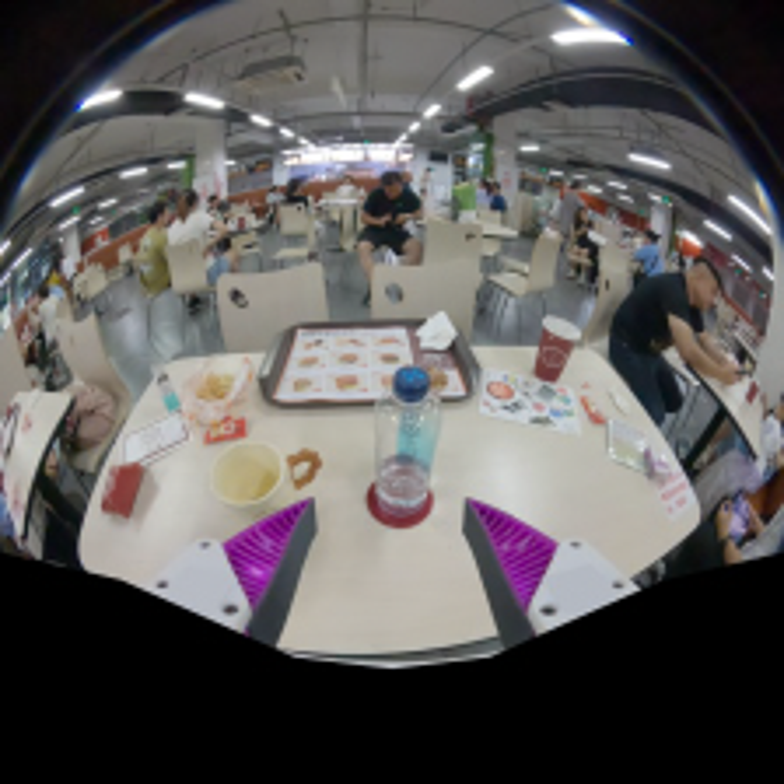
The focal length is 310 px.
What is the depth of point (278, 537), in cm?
10.6
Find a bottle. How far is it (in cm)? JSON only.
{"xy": [407, 418], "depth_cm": 26.5}
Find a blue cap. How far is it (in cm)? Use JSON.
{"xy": [411, 386], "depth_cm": 26.0}
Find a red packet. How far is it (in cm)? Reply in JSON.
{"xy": [229, 428], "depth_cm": 47.4}
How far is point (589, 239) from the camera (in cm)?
317.6
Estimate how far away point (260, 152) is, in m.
4.877
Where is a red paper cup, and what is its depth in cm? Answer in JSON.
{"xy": [558, 344], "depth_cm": 55.1}
